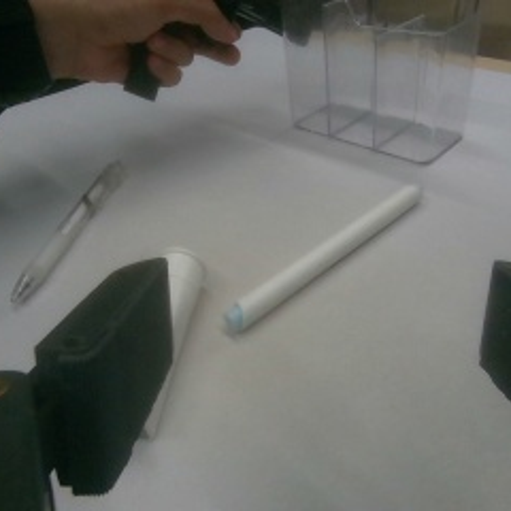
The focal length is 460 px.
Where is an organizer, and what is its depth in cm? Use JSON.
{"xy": [380, 56], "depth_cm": 29.6}
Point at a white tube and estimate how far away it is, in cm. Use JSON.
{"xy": [186, 269], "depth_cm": 22.2}
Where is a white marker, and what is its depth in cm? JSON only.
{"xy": [260, 301], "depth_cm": 21.8}
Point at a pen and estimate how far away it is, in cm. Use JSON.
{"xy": [41, 265], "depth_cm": 26.9}
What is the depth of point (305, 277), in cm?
23.3
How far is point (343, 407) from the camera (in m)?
0.182
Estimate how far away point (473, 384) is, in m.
0.186
